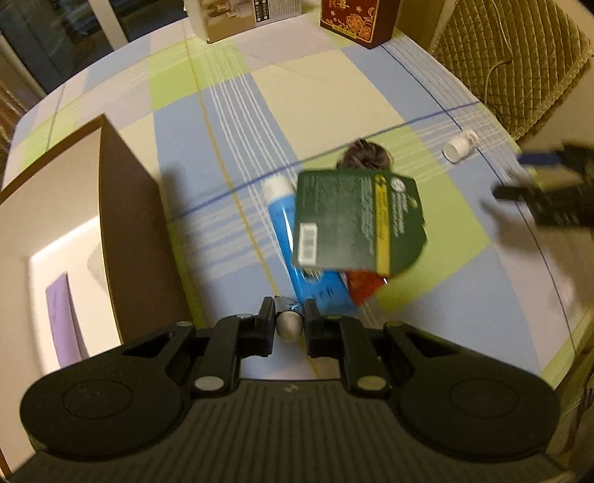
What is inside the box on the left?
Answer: It is a flat purple item lying in the box.
I need the actual distance from the checked tablecloth at 229,111 to the blue tube at 283,230, not the on-screen one.
Answer: 16.4 cm
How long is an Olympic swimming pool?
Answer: 50 metres
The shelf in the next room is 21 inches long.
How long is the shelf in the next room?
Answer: 21 inches
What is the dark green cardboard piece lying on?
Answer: A blue and white tube
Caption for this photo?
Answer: Robot gripper above a cluttered checked tablecloth
